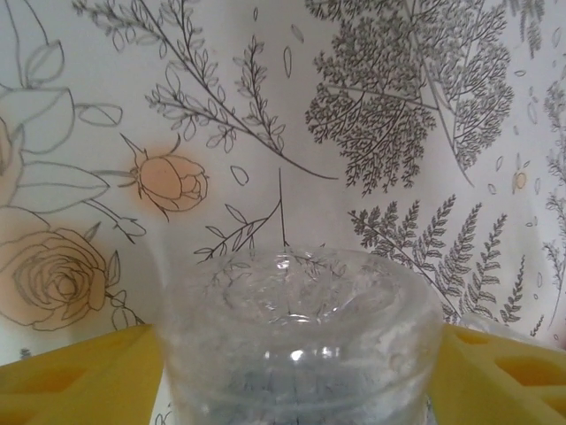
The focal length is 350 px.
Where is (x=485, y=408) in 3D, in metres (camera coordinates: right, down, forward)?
(0.038, 0.037, 0.064)

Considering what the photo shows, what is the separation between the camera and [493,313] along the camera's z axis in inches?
6.71

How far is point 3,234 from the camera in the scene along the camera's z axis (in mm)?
83

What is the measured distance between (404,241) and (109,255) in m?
0.106

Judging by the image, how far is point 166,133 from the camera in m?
0.096

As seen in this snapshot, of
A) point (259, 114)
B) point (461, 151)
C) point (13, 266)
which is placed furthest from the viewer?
point (461, 151)

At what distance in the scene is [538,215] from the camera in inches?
6.94

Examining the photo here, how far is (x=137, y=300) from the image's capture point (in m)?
0.098

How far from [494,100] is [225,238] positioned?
5.24 inches

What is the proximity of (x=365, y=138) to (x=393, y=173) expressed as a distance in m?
0.019

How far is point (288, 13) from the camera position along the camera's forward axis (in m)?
0.107

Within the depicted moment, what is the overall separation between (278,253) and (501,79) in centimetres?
12.8

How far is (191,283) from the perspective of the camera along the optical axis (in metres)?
0.101

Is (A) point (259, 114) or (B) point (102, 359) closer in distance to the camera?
(B) point (102, 359)

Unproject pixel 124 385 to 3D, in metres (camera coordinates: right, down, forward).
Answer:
(-0.034, 0.036, 0.072)

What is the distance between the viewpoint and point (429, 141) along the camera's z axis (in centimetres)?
13.8

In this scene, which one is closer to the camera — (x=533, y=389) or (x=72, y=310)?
(x=533, y=389)

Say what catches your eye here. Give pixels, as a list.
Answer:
- clear bottle (301, 336)
